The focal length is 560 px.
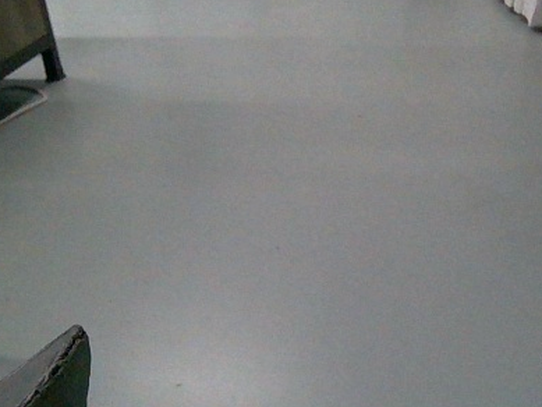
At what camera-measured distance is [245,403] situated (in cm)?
72.6

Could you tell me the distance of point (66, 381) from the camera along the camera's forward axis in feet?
0.284

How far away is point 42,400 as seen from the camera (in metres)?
0.079

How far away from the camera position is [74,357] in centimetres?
9.0
